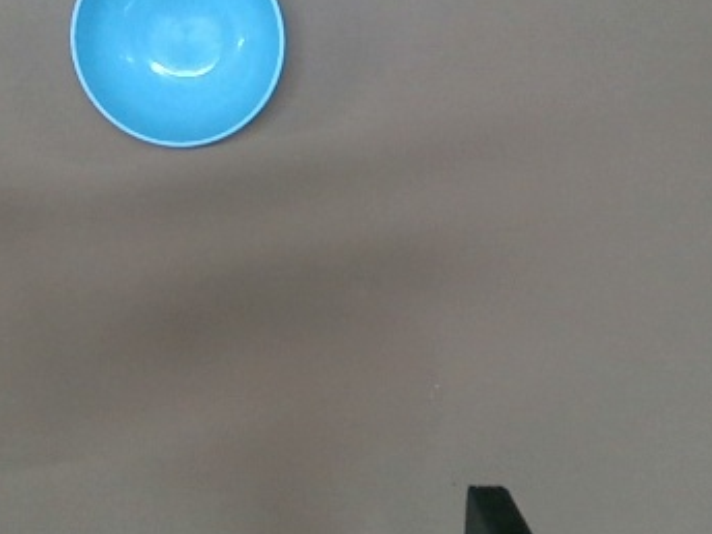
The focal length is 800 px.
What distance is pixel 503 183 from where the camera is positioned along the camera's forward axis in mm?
601

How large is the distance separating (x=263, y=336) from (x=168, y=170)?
0.148 metres

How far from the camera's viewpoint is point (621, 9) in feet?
1.855

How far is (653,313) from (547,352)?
0.087 meters

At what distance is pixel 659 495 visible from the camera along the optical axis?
2.339ft

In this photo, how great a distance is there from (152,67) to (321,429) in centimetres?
31.4

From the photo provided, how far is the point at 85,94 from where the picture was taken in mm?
544

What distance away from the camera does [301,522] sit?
685 millimetres

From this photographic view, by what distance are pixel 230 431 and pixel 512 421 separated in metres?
0.227

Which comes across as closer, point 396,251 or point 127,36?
point 127,36

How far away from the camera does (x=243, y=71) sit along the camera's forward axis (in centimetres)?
53.2

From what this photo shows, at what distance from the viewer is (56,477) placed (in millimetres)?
647

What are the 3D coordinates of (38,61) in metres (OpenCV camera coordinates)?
(-0.221, -0.143, 0.532)

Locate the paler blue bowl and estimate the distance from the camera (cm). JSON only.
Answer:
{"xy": [179, 40], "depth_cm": 53.1}

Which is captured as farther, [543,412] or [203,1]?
[543,412]

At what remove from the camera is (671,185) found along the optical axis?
0.616 m

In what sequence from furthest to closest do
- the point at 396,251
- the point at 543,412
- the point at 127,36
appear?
the point at 543,412 > the point at 396,251 > the point at 127,36

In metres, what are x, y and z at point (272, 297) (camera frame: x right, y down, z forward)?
(-0.065, 0.022, 0.612)
